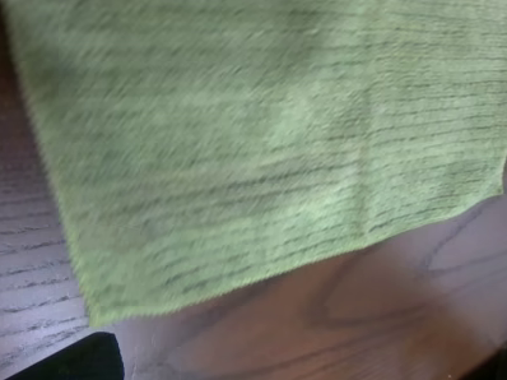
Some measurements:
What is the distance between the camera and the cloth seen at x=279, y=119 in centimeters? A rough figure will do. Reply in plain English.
From the lens, the cloth is about 20cm away.

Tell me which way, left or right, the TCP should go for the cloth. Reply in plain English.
Aligning the TCP with the cloth requires a shift to the left.

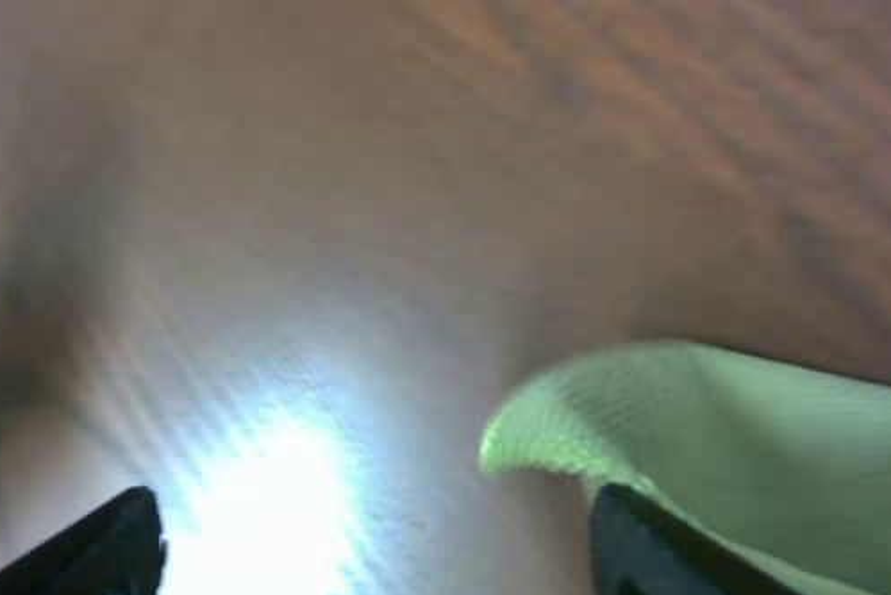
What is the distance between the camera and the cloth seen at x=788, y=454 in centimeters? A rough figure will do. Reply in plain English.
From the lens, the cloth is about 14cm away.

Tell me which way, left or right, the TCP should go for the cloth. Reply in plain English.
Aligning the TCP with the cloth requires a shift to the right.

